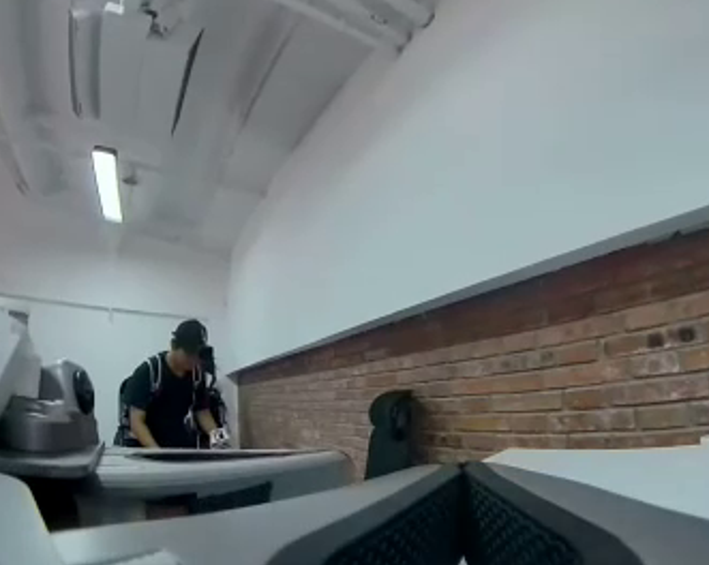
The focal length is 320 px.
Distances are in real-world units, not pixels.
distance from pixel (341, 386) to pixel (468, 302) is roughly 0.948 m
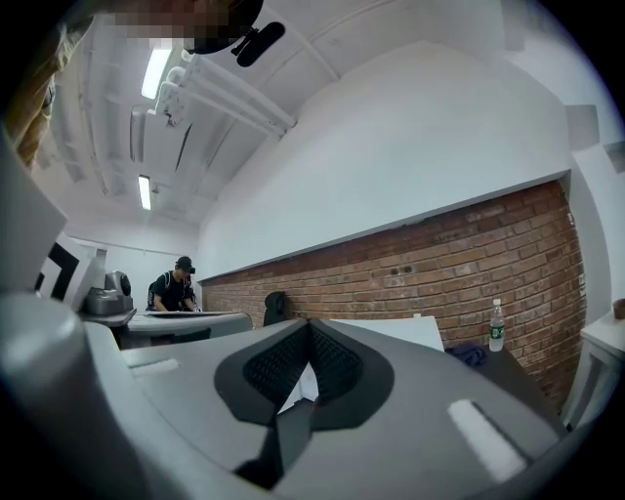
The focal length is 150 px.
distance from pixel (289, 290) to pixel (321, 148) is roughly 1.158 m
